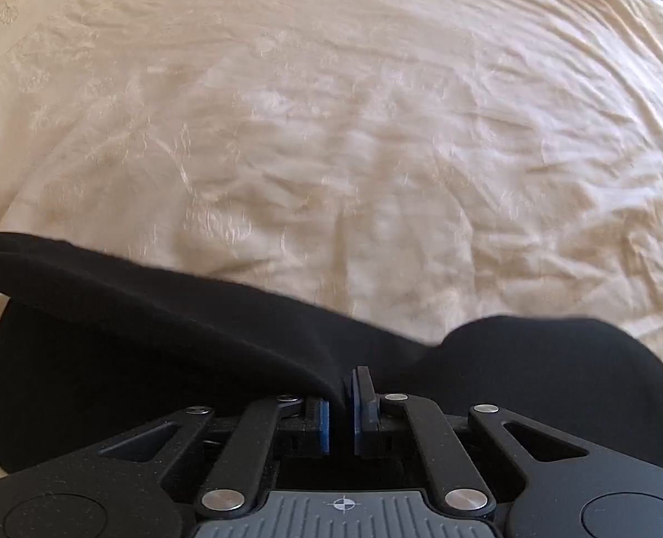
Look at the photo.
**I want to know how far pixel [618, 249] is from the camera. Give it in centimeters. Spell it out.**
thirty-three centimetres

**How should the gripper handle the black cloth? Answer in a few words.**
Pinch a fold and lift gently.

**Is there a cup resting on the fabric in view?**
No, there is no cup in view.

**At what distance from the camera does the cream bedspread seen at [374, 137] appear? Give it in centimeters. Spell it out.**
thirty-six centimetres

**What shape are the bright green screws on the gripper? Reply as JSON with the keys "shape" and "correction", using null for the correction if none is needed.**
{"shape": "round", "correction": "The screws are silver, not bright green."}

